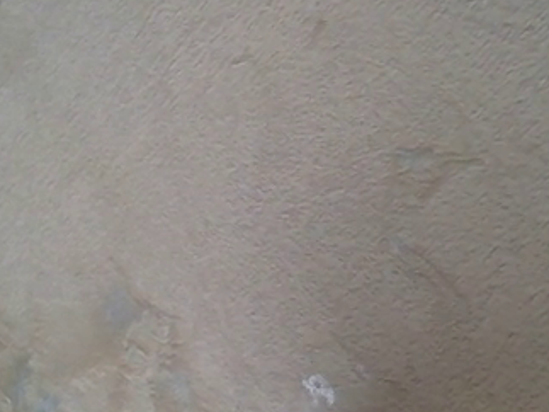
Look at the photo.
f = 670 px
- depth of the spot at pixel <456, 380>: 87 millimetres.
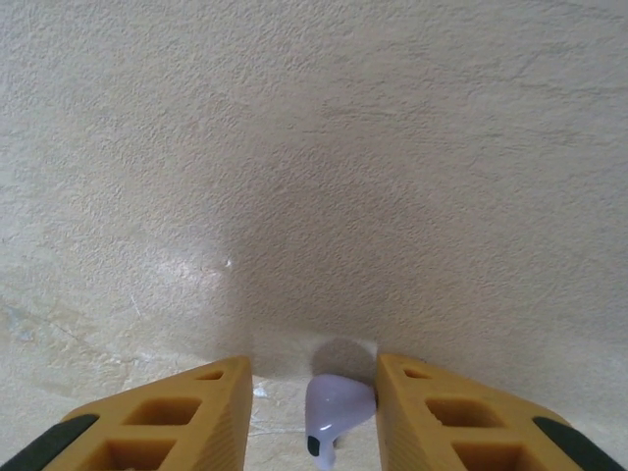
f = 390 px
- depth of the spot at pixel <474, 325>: 84 millimetres.
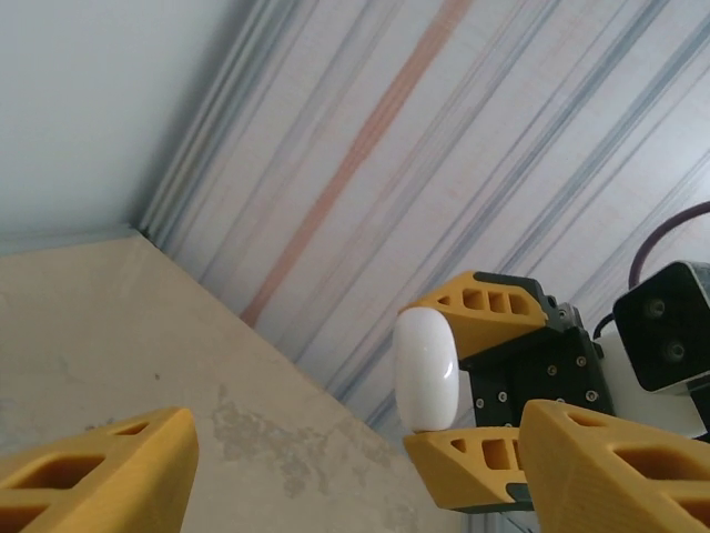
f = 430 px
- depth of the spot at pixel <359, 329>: 755 millimetres.
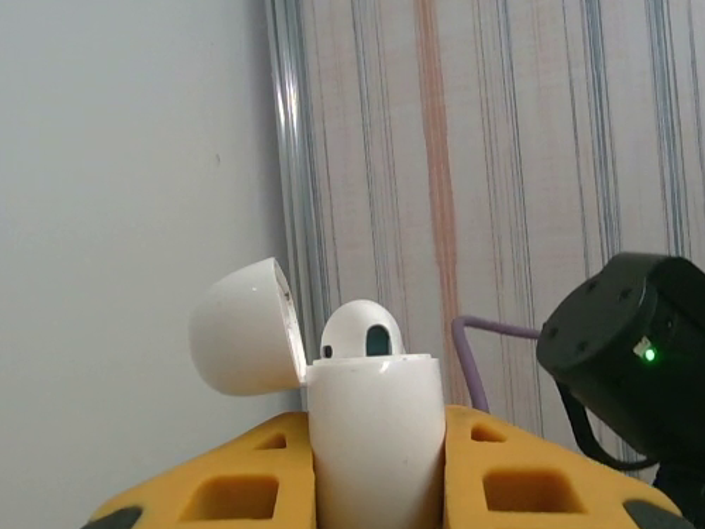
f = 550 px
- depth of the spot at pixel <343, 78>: 864 millimetres.
